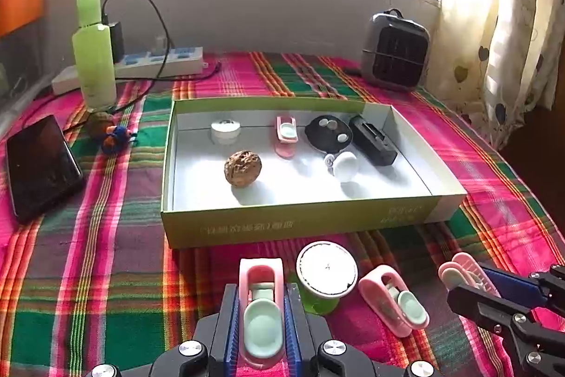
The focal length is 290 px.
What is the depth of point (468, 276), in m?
0.13
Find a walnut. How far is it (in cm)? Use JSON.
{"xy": [243, 168], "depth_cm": 20.9}
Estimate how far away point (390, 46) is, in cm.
36.9
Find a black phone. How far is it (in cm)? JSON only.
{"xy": [42, 168], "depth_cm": 21.2}
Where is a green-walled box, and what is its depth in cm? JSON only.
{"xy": [307, 224], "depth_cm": 18.6}
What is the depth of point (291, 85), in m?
0.38
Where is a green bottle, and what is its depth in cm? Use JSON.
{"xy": [95, 52], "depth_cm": 25.2}
